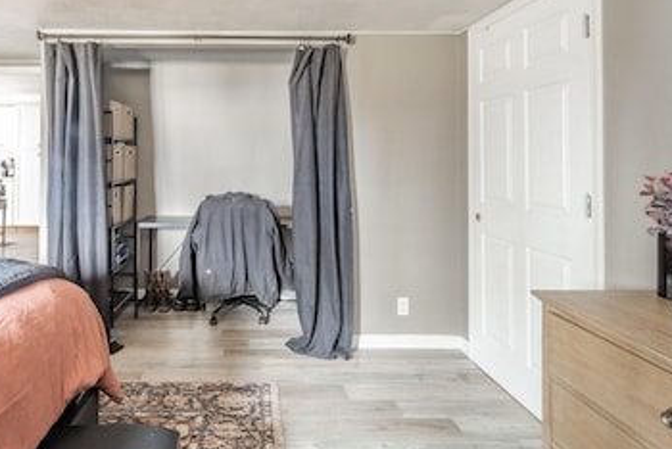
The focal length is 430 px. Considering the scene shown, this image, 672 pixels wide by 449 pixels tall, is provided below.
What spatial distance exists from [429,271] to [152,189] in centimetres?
243

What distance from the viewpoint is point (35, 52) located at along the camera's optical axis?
2981mm

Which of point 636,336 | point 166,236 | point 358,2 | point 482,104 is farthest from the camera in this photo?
point 166,236

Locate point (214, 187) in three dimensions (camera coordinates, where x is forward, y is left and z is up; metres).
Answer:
(3.79, 1.15, 0.36)

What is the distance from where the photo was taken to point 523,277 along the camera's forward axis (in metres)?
2.59

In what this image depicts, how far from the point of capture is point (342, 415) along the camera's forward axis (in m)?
2.35

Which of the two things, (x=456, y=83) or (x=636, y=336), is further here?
(x=456, y=83)

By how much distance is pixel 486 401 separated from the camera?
8.63 ft

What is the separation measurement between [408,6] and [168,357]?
2.56 meters

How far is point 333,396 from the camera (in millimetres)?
2506

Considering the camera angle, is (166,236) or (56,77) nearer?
(56,77)

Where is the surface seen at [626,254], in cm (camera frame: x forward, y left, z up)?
(196, -107, -8)

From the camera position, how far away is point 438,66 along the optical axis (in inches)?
116

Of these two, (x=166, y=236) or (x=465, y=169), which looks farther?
(x=166, y=236)

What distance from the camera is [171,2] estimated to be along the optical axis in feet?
6.73

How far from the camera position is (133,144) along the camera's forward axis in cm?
346

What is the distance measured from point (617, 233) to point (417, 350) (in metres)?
1.52

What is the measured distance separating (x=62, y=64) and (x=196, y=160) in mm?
1492

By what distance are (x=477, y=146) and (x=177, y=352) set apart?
2.31 meters

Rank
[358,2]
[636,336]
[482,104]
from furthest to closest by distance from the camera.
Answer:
1. [482,104]
2. [358,2]
3. [636,336]

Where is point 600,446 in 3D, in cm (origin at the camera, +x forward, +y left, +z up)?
(146, -68, -57)

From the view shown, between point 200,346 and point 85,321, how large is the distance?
1.46 meters

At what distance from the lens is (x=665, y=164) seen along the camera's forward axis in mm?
1770
